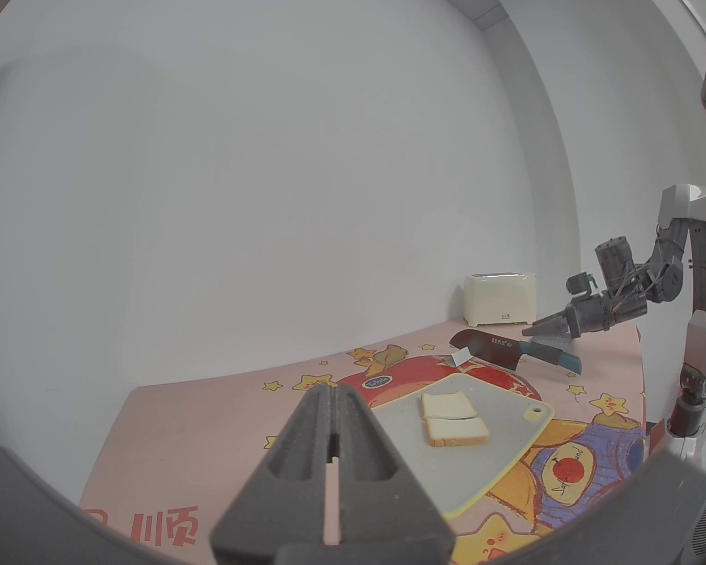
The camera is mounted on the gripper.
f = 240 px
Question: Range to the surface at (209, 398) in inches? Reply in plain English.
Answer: About 13.8 in from the camera.

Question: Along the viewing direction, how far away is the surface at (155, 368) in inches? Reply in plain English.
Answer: Roughly 14.2 in from the viewpoint.

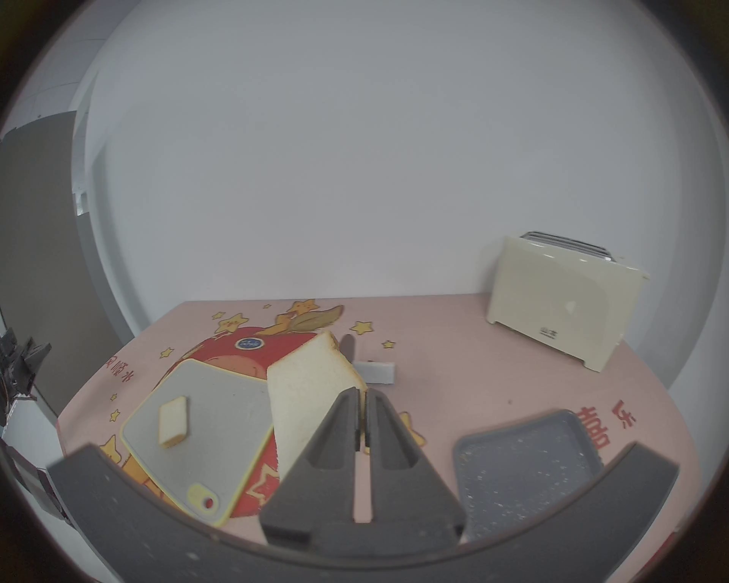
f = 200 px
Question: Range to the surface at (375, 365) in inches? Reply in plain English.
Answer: About 8.1 in from the camera.

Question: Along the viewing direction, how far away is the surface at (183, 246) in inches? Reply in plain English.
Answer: Roughly 14.1 in from the viewpoint.

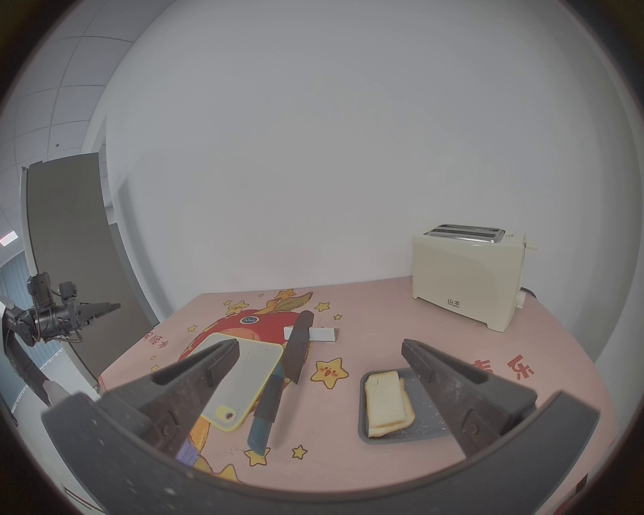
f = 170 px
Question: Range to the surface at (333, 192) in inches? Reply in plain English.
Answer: About 19.4 in from the camera.

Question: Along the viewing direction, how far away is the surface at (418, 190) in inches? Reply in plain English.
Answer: Roughly 19.6 in from the viewpoint.

